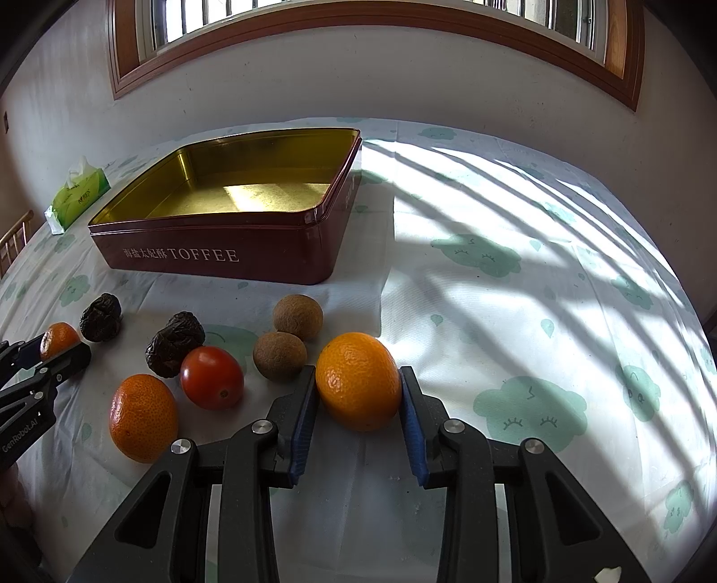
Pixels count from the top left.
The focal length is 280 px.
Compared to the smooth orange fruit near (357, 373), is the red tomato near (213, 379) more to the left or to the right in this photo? left
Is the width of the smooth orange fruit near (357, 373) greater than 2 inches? no
